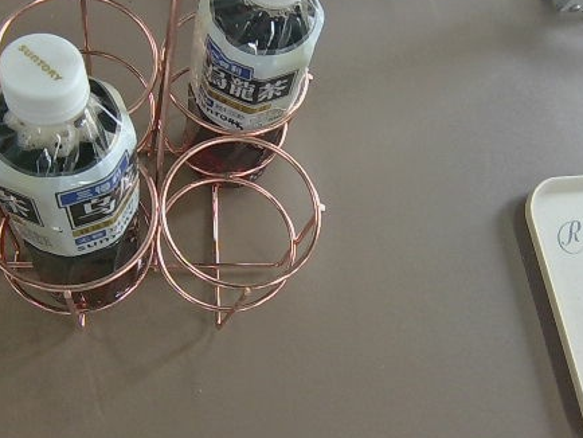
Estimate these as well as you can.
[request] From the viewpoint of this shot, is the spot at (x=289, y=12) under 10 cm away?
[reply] no
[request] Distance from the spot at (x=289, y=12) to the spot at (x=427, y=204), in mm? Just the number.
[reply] 248
